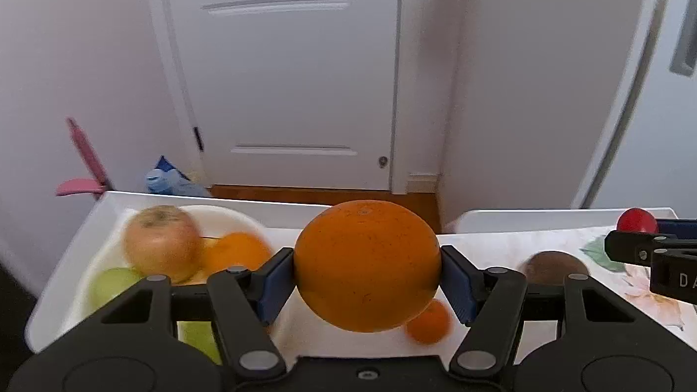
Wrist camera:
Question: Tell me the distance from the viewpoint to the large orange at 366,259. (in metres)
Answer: In this image, the depth of the large orange at 366,259 is roughly 0.122 m.

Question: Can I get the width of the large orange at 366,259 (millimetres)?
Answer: Measured across, the large orange at 366,259 comes to 53 mm.

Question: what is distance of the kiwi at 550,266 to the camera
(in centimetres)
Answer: The distance from the camera to the kiwi at 550,266 is 28.3 cm.

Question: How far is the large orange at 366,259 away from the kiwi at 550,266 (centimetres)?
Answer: The vector from the large orange at 366,259 to the kiwi at 550,266 has a length of 23.1 cm.

